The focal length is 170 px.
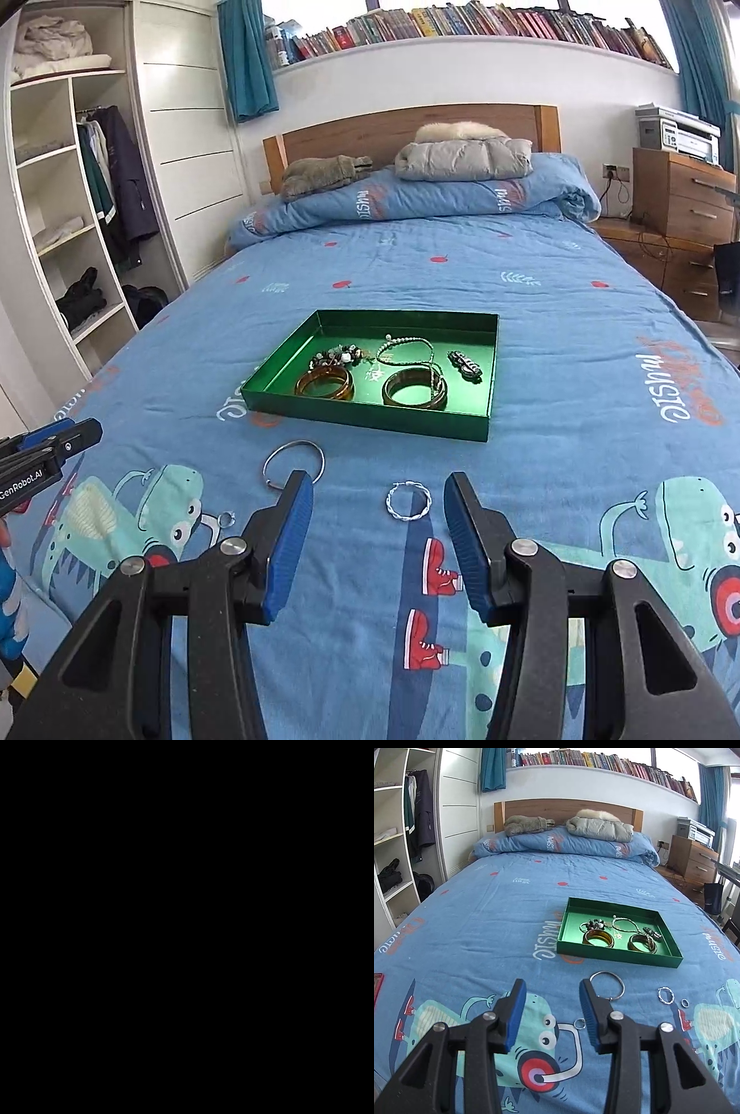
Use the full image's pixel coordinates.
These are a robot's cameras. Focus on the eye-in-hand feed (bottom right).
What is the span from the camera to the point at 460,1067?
0.557 feet

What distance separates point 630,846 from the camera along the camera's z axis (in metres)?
1.211

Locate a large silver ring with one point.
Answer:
[607,984]

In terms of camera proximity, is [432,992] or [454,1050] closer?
[454,1050]

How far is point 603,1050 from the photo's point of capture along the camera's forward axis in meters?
0.065

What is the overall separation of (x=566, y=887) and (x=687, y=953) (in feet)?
1.651

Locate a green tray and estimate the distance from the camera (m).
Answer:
(617, 954), 0.346 m

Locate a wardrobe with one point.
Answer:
(400, 846)

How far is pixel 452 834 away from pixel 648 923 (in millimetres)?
1616

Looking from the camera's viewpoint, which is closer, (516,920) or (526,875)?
(516,920)

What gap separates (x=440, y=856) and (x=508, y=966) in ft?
4.467

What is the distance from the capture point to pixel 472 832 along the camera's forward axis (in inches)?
58.68

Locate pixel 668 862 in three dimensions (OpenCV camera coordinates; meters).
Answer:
(1.364, -0.852, 1.679)

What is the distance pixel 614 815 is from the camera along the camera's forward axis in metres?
1.425

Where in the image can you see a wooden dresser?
[693,859]

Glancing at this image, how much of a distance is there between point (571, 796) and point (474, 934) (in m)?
1.747

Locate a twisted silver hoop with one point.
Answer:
[666,996]

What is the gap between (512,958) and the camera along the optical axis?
1.176 ft

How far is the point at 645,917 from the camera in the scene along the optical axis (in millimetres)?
511

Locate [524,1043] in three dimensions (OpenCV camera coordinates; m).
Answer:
(-0.050, 0.173, 0.223)

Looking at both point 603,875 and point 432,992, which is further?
point 603,875

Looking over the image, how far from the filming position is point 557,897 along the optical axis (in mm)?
599
